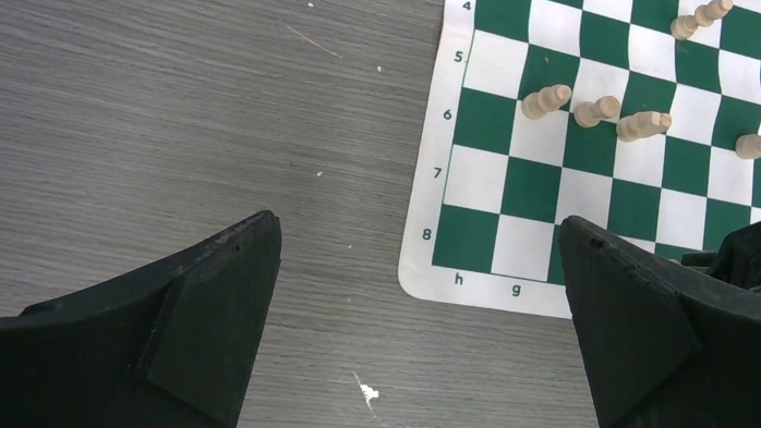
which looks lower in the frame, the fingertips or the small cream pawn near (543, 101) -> the fingertips
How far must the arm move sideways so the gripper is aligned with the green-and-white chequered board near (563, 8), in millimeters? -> right 94
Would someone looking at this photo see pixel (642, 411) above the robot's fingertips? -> no
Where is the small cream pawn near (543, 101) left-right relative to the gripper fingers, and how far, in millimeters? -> right 72
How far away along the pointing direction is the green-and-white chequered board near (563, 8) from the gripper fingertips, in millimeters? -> 203
